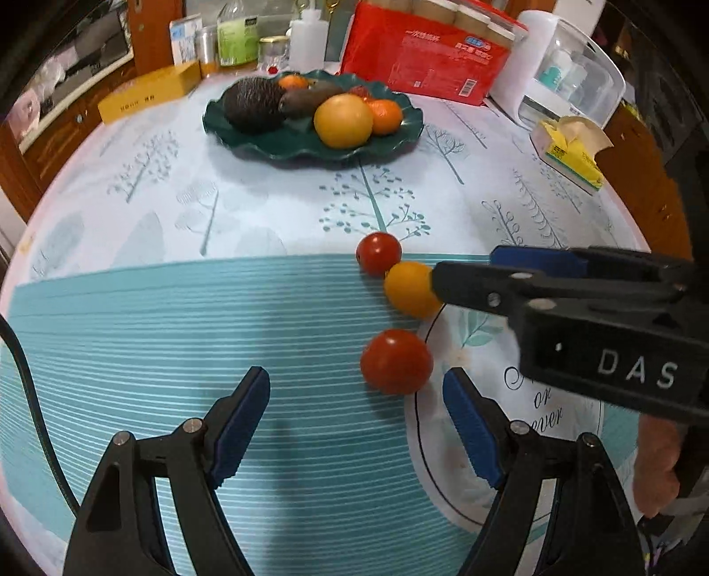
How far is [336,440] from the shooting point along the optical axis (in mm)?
125

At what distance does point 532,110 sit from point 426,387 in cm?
54.1

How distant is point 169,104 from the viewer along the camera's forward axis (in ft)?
0.86

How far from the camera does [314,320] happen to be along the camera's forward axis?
152mm

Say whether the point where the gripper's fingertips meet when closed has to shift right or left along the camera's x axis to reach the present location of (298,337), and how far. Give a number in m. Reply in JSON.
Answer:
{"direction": "left", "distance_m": 0.030}

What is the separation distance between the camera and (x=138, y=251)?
15.3 cm

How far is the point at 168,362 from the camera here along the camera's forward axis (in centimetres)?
12.7

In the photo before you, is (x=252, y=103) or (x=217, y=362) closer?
(x=217, y=362)

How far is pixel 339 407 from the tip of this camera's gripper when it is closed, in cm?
2.2

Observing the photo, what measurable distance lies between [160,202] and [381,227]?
18.5cm

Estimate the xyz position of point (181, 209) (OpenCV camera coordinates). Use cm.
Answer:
(-13.4, -7.1, 17.3)

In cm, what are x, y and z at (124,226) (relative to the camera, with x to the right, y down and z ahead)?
(-18.9, -6.1, 16.0)

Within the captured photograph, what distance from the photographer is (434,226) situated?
199 mm

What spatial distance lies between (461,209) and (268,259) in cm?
16.6

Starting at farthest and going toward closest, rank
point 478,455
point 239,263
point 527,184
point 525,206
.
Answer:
point 527,184 > point 525,206 > point 239,263 > point 478,455

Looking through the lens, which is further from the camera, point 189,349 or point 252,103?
point 252,103

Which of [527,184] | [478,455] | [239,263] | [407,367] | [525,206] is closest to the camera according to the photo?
[478,455]

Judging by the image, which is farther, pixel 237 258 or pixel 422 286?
pixel 237 258

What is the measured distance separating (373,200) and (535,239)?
0.17 m

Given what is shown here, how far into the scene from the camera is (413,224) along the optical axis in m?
0.20

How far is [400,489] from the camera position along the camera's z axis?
0.12m

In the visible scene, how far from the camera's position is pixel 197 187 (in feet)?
0.61

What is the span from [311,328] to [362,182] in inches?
5.17

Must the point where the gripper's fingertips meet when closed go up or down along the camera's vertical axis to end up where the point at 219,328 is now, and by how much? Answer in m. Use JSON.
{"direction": "up", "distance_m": 0.019}

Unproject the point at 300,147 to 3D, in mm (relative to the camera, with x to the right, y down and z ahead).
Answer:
(-47, -136, 212)

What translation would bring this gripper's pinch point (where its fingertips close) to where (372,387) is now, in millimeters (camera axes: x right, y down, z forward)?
(10, 12, 10)

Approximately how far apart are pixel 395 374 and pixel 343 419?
1.50 inches
